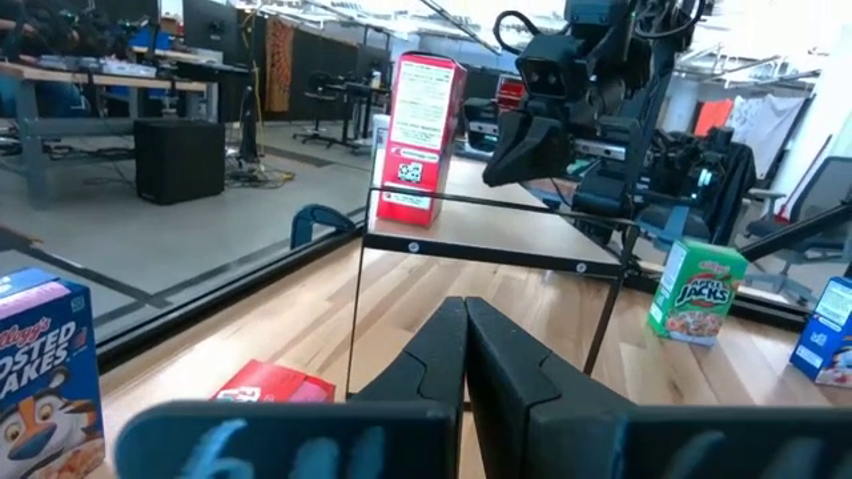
> What's the fingertip-to-target distance if the target is the red box at x=264, y=383? [centimetres]
From the fingertips, the distance to the red box at x=264, y=383 comes to 11.1 cm.
